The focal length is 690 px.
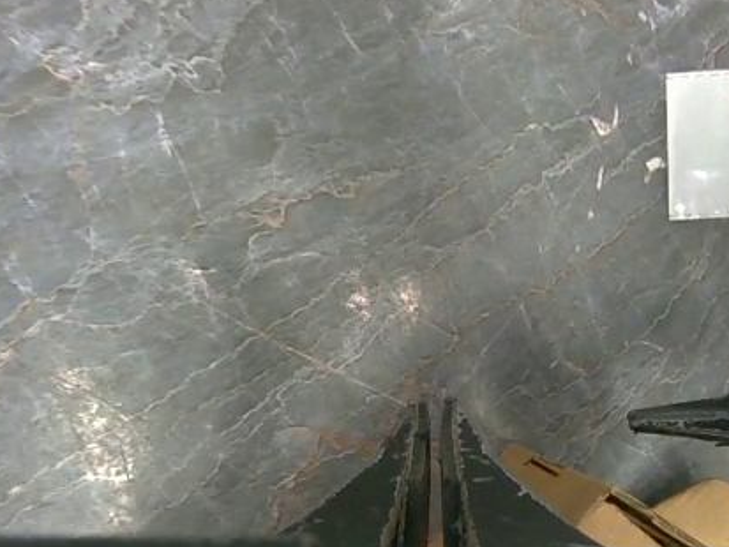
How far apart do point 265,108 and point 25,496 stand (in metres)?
0.13

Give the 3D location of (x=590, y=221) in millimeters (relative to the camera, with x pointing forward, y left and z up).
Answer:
(236, -79, 18)

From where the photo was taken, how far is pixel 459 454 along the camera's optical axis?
10.7 cm

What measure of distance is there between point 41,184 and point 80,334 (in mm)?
42

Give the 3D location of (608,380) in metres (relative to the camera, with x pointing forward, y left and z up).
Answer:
(0.239, -0.087, -0.038)

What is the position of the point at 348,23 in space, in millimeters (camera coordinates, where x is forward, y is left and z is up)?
(218, 4, 76)

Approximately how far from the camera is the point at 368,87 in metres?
0.22

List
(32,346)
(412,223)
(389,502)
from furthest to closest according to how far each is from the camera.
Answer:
(412,223), (32,346), (389,502)

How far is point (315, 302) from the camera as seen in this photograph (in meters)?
0.22

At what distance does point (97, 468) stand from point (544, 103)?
18.0cm

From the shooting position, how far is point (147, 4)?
0.677 ft

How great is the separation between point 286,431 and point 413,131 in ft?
0.34

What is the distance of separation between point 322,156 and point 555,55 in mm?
87

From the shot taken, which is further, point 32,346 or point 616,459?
point 616,459

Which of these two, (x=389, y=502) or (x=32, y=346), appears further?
(x=32, y=346)

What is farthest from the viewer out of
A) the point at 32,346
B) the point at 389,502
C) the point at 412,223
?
the point at 412,223

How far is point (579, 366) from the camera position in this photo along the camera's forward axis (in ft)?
0.78

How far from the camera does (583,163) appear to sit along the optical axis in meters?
0.23

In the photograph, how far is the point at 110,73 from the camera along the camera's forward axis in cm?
20.4

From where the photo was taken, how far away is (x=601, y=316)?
0.780 feet

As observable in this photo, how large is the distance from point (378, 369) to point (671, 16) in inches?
6.39

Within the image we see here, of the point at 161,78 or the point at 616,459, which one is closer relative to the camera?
the point at 161,78

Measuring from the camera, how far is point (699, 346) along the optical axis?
0.25 m
